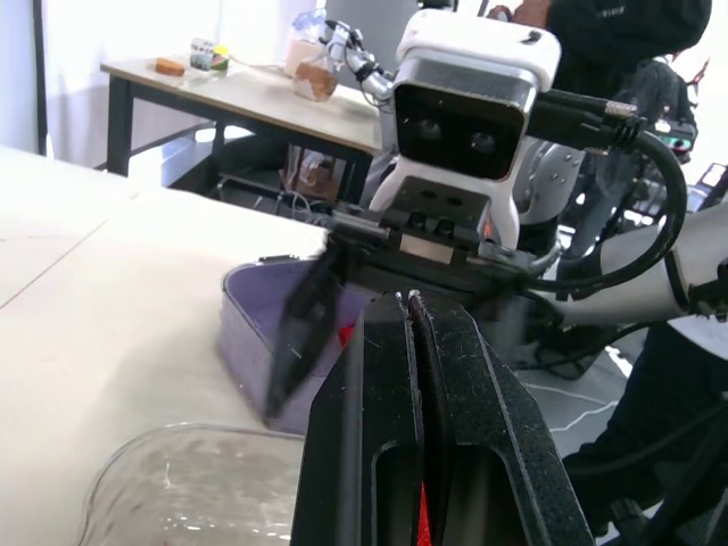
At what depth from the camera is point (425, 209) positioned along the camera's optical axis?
0.549ft

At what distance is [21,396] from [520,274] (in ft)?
1.108

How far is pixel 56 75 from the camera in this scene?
1.025 m

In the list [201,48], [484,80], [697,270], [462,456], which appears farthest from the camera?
[201,48]

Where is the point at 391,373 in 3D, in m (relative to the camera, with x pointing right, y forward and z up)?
(0.003, 0.065, -0.014)

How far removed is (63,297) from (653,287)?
1.552 feet

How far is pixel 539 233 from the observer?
296mm

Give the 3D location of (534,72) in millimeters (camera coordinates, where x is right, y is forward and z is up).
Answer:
(49, 131, 60)

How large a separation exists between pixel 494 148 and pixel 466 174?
1.9 cm

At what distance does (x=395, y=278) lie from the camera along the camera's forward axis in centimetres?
17.4

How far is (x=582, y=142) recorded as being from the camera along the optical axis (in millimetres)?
146

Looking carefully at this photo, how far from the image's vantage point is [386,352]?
0.227ft

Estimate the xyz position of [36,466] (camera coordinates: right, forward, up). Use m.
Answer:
(-0.201, 0.268, -0.117)

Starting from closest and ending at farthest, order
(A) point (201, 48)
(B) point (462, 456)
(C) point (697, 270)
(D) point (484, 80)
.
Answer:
1. (B) point (462, 456)
2. (D) point (484, 80)
3. (C) point (697, 270)
4. (A) point (201, 48)

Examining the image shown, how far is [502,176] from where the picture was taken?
0.163 metres

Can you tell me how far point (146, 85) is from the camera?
1122 mm

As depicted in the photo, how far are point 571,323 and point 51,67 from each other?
3.970 ft

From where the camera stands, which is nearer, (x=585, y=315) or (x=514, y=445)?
(x=514, y=445)

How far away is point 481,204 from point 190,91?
1171mm

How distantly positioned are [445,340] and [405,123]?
0.105 metres

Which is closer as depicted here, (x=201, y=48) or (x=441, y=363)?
(x=441, y=363)

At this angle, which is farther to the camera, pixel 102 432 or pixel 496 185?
pixel 102 432

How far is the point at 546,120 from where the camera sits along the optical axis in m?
0.147
